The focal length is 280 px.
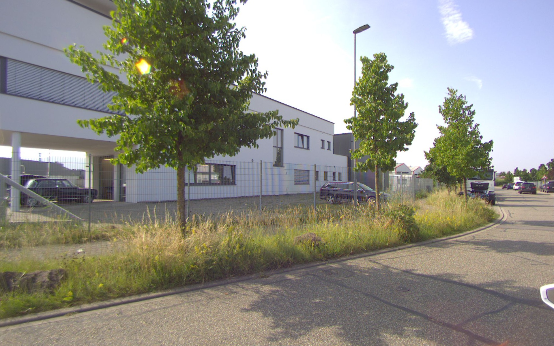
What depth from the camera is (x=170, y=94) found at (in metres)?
4.83

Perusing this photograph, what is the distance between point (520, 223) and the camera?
1126cm

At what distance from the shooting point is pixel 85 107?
48.8 feet

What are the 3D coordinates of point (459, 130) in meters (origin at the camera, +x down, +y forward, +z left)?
(-1.92, 12.68, -8.06)

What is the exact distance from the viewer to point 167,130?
4.52 meters

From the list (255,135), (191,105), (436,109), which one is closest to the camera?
(191,105)

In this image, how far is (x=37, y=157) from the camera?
6.77m

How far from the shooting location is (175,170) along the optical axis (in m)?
5.07

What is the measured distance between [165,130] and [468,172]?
12.8 meters

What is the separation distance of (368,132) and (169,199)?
13581 millimetres

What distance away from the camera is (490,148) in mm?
12552

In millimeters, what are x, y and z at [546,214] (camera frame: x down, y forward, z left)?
(1942, 14763, -13919)

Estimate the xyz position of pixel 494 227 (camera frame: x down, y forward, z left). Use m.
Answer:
(1.79, 10.09, -7.64)

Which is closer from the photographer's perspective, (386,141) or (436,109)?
(386,141)

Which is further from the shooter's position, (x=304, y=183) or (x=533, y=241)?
(x=304, y=183)

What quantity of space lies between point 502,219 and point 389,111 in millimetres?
9127

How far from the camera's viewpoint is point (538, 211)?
52.7 ft

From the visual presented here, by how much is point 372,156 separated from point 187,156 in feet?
16.9

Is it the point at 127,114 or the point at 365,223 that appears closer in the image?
the point at 127,114

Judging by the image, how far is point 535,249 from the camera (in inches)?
257

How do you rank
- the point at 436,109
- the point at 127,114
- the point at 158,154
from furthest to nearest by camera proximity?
the point at 436,109, the point at 158,154, the point at 127,114

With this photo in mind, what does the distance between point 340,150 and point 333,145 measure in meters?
1.45

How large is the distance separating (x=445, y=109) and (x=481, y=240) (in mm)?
7336
